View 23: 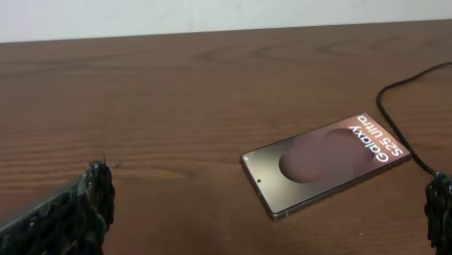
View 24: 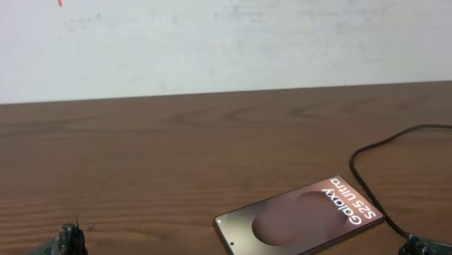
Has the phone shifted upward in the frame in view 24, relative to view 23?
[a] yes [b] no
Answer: [b]
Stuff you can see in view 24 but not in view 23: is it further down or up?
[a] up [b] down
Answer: [a]
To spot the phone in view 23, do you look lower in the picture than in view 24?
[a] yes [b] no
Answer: [b]
